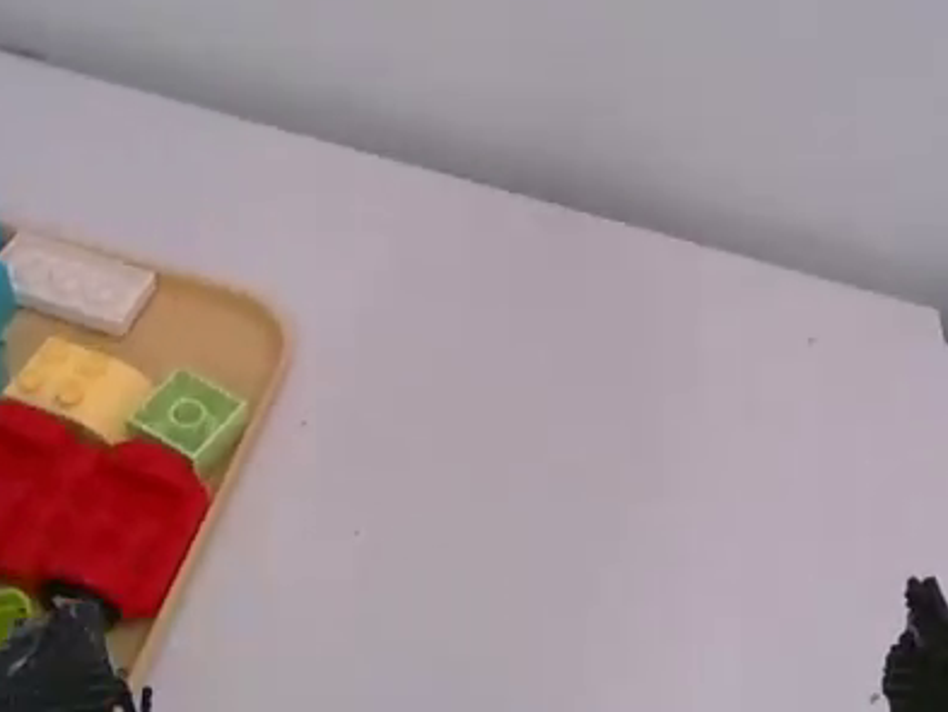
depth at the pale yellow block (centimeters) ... 36
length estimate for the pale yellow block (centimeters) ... 4
